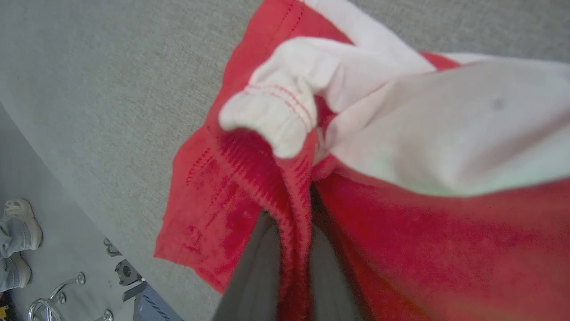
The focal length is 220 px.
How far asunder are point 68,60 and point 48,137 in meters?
0.07

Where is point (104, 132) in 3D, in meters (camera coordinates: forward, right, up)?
(0.159, -0.134, 0.020)

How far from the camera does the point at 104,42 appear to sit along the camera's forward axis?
0.492 feet

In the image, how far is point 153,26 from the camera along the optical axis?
5.14 inches

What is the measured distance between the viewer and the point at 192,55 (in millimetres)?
122

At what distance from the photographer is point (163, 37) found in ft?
0.42

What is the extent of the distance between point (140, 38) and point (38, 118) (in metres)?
0.16

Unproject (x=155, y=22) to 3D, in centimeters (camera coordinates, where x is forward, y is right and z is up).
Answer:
(12.9, -7.8, 8.3)

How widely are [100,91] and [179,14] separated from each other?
0.292ft

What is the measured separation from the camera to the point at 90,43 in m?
0.16

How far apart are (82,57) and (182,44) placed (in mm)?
106

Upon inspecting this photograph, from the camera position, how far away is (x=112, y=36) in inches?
5.75

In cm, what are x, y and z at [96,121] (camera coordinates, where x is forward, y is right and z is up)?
(16.2, -14.2, 2.9)

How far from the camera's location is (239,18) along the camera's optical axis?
0.365 feet

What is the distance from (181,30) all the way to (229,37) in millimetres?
33

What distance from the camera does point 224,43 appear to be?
115 mm

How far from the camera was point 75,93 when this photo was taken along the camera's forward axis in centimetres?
16.9
